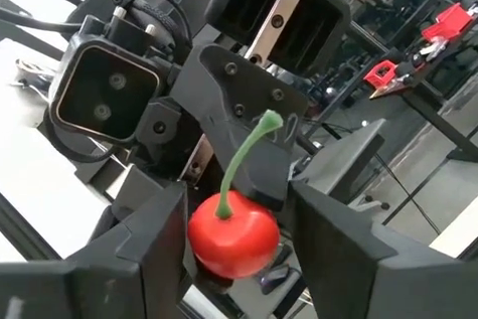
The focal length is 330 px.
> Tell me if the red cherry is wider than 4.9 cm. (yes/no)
No.
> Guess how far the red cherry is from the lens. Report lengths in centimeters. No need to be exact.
It's 8 cm away.
